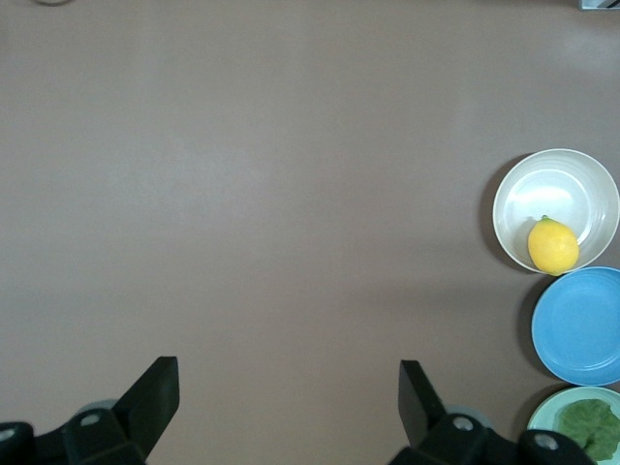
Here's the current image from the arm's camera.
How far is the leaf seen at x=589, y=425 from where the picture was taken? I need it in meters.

0.627m.

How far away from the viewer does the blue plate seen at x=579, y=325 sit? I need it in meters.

0.621m.

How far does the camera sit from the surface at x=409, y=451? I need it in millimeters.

88mm.

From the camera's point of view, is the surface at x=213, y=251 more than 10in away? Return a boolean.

True

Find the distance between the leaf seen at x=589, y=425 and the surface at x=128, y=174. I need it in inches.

34.6in.

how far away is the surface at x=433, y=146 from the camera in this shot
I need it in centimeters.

60.8cm.

